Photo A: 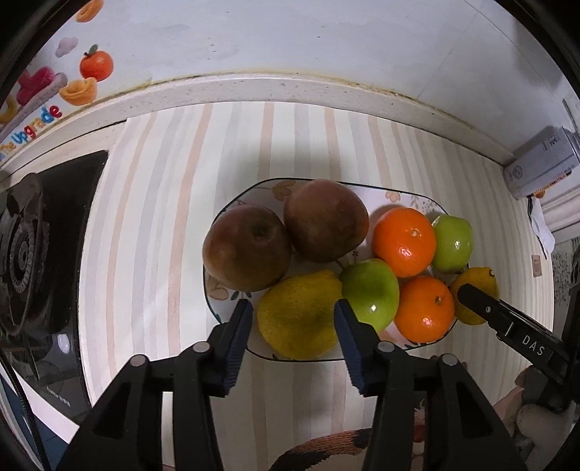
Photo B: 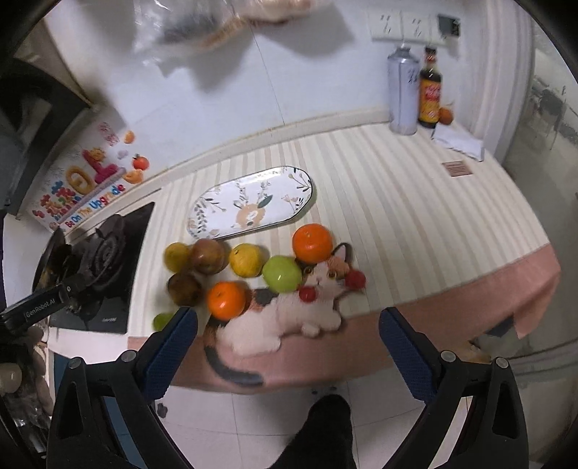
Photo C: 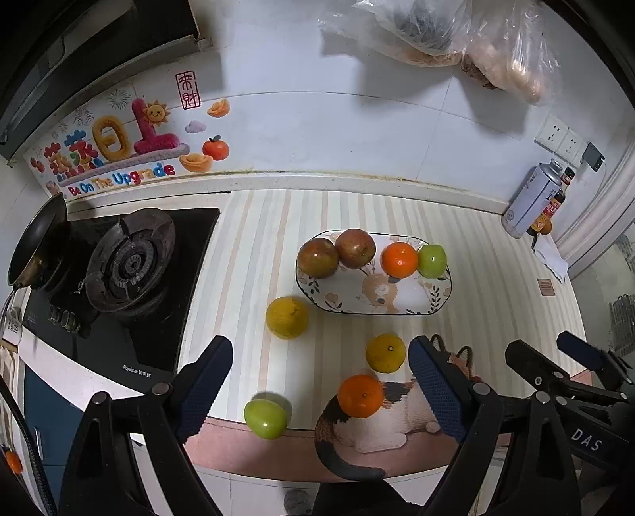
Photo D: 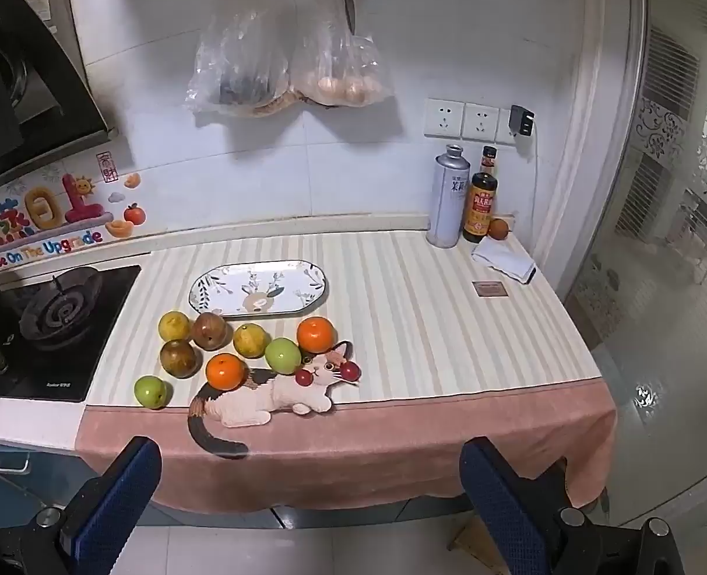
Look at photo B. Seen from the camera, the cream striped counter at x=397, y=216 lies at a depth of 37.3 centimeters.
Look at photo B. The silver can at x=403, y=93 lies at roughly 38.4 centimeters from the camera.
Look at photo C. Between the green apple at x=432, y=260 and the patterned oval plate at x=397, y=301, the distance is 9.4 centimeters.
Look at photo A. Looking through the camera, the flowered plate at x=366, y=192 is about 20.7 centimeters away.
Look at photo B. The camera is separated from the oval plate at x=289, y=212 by 42.5 centimeters.
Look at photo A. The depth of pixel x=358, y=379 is 6.6 centimeters.
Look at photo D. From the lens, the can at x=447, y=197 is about 77.9 centimeters away.
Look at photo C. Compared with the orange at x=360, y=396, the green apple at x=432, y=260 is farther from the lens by 10.1 centimeters.
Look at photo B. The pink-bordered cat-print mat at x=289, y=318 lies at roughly 33.2 centimeters from the camera.
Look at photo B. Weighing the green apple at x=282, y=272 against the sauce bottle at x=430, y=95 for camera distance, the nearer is the green apple.
